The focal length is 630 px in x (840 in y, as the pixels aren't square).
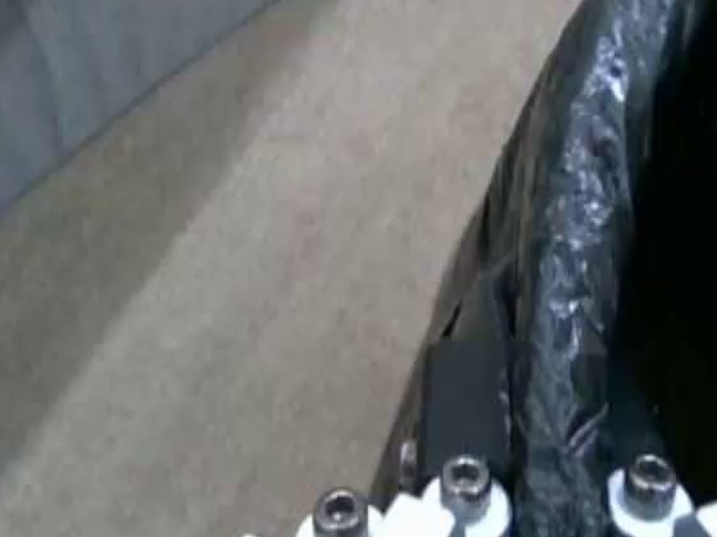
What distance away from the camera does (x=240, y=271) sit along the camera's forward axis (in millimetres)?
525

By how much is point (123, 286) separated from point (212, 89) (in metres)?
0.171

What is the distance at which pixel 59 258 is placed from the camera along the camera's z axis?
1.724 feet

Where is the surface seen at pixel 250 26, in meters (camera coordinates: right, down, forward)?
(-0.101, -0.176, 0.650)

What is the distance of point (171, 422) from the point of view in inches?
18.40

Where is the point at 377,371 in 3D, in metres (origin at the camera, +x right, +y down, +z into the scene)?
(0.016, 0.060, 0.486)

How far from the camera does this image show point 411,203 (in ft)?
1.840

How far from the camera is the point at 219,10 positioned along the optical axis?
0.615 meters

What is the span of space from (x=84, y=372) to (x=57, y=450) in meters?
0.046

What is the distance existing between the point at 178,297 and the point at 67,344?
0.262 ft

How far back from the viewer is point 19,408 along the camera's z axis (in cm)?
47.1

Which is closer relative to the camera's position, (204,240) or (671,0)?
(671,0)

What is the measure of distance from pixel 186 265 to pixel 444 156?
9.30 inches

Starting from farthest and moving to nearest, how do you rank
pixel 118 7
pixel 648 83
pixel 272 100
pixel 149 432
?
1. pixel 272 100
2. pixel 118 7
3. pixel 149 432
4. pixel 648 83

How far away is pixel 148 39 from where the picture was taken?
0.568 meters

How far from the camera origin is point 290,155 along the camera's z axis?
58.1cm

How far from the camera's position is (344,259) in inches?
20.96

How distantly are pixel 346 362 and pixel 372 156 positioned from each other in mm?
162

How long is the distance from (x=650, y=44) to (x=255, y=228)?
1.473 ft

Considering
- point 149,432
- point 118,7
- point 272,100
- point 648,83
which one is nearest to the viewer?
point 648,83

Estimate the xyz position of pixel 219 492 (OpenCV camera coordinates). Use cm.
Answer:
(-9.3, 11.6, 44.4)

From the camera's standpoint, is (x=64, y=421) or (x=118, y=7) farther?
(x=118, y=7)

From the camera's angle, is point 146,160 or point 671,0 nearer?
point 671,0
